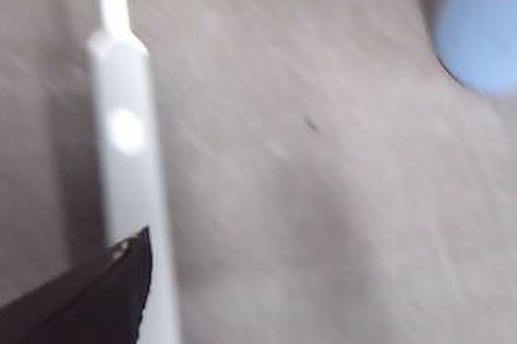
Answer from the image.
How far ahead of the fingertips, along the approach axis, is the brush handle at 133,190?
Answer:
10.3 cm
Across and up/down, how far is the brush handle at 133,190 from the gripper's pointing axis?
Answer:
7.8 cm left and 3.9 cm down
